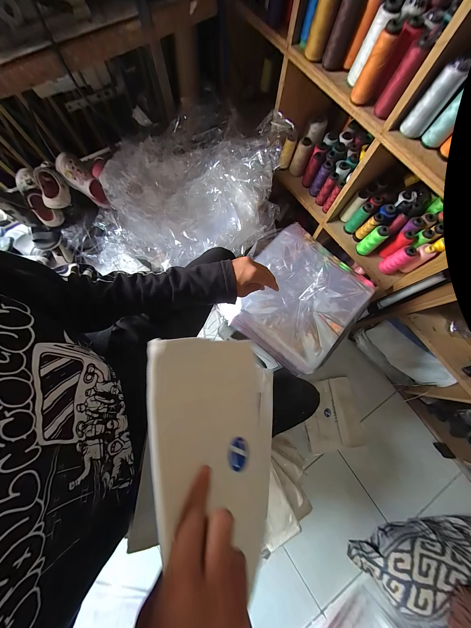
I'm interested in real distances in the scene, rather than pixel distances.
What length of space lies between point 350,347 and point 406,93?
0.887 meters

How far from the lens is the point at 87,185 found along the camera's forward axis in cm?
85.2

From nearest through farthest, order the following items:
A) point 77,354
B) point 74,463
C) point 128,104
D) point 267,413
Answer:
point 74,463 → point 77,354 → point 267,413 → point 128,104

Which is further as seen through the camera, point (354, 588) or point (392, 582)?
point (354, 588)

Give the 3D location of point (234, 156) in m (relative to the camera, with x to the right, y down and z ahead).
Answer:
(-0.003, -0.506, 0.675)

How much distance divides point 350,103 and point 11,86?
74.2 cm

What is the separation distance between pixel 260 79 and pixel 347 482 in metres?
1.689

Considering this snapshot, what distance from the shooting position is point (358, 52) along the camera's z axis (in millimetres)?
458

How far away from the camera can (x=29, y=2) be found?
39.6 centimetres

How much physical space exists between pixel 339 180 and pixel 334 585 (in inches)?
58.68

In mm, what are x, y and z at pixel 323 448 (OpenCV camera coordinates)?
(372, 567, 883)

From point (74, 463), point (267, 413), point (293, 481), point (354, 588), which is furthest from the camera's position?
point (354, 588)

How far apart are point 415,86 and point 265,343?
0.585m

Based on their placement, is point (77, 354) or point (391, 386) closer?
point (77, 354)

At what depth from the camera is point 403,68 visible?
15.75 inches

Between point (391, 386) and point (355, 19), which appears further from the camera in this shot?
point (391, 386)

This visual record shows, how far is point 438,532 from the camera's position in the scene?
778 millimetres

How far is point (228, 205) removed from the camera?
732 mm

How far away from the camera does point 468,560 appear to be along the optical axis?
0.697 meters

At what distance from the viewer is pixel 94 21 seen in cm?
44.7

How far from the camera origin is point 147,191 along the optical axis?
728 millimetres

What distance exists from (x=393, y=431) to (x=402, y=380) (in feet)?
0.869

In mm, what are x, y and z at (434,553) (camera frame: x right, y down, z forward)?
(674, 811, 711)
